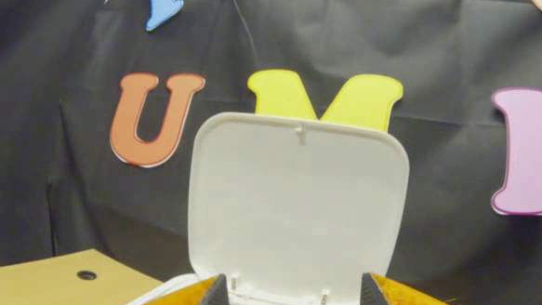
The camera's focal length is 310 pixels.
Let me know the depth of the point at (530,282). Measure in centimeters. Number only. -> 39.5
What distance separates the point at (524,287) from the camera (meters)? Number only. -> 0.399
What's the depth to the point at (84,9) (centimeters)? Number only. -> 86.4
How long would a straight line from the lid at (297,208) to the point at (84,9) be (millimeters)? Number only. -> 1200
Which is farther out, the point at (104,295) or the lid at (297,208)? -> point at (104,295)
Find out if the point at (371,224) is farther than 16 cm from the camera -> yes
